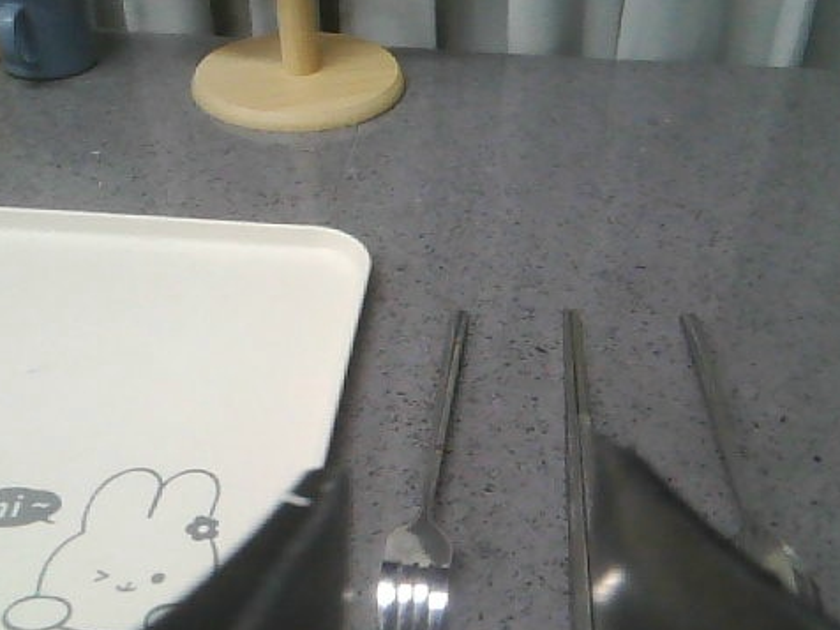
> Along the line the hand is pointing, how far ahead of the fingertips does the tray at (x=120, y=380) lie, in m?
0.244 meters
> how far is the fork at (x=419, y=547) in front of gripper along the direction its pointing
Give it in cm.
16.3 centimeters
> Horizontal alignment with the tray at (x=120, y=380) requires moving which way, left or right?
left
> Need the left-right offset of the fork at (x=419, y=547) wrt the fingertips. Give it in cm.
left: 1.8 centimeters
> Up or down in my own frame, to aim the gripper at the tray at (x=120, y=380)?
down
